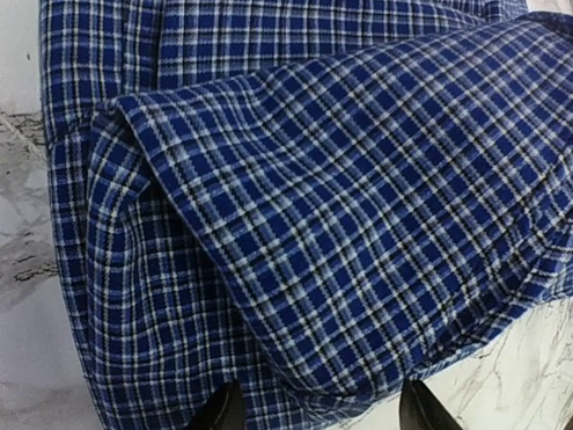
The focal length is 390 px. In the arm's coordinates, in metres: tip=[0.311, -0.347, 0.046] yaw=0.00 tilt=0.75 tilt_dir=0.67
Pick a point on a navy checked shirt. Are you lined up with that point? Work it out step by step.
Navy checked shirt: pixel (330, 164)
Going straight down, the gripper lands at: (322, 401)
Offset right in the picture: about 0.001 m
Offset up in the picture: about 0.061 m
Picture right, in the arm's axes = (cos(yaw), sin(yaw)) = (cos(0.00), sin(0.00)) = (1.000, 0.000)
Picture up, in the arm's axes = (-sin(yaw), cos(yaw)) = (0.000, 1.000)
Move = offset right * picture right + offset up * picture up = 0.001 * (1.000, 0.000) + 0.061 * (0.000, 1.000) = (0.001, 0.061) m
Target = tip + move = (0.311, -0.347) + (0.001, 0.061) = (0.312, -0.286) m
Length of the move = sqrt(0.001^2 + 0.061^2) = 0.061 m
Lined up (within 0.02 m)? 0.061 >= 0.02, so no
